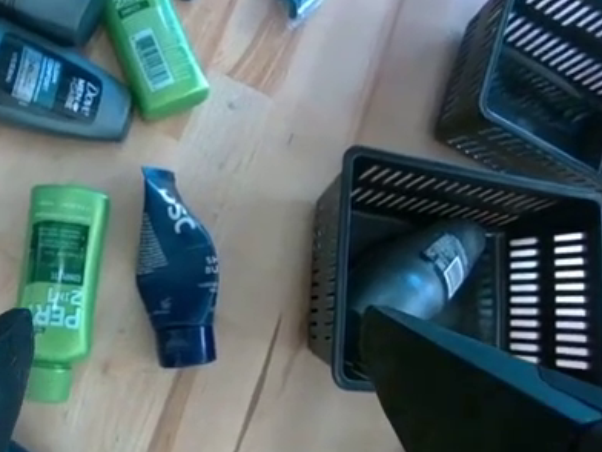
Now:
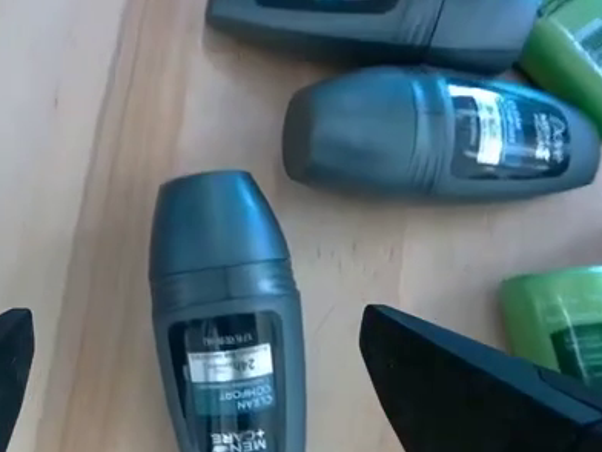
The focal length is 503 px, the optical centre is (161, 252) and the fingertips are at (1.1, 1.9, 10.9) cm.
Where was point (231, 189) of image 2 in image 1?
out of view
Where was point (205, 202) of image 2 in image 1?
out of view
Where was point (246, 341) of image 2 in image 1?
out of view
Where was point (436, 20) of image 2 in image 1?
out of view
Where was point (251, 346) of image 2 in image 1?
out of view
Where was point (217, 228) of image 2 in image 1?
out of view
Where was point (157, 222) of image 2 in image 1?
out of view
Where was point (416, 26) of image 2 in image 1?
out of view
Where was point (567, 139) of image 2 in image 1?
[96, 101]
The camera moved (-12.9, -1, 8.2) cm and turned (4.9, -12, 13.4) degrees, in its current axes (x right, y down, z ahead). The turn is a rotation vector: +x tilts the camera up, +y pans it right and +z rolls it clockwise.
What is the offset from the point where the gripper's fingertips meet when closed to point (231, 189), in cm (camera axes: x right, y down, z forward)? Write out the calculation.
Match in image 1: out of view, so can't triangulate
Depth ≈ 15.2 cm
Right of the camera = (x − centre x) × depth ÷ focal length = (231 − 161) × 15.2 ÷ 503 = 2.1 cm
Down from the camera = (y − centre y) × depth ÷ focal length = (189 − 252) × 15.2 ÷ 503 = -1.9 cm
From the fingertips = (right, down, depth) − fingertips = (2.1, -1.9, 15.2) − (1.1, 1.9, 10.9) = (1.0, -3.8, 4.3) cm
If I closed now, would that point be between the fingertips? no
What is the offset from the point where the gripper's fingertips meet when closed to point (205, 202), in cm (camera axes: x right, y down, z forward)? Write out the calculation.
Match in image 1: out of view, so can't triangulate
Depth ≈ 15.0 cm
Right of the camera = (x − centre x) × depth ÷ focal length = (205 − 161) × 15.0 ÷ 503 = 1.3 cm
Down from the camera = (y − centre y) × depth ÷ focal length = (202 − 252) × 15.0 ÷ 503 = -1.5 cm
From the fingertips = (right, down, depth) − fingertips = (1.3, -1.5, 15.0) − (1.1, 1.9, 10.9) = (0.2, -3.4, 4.1) cm
If I closed now, would that point be between the fingertips? no
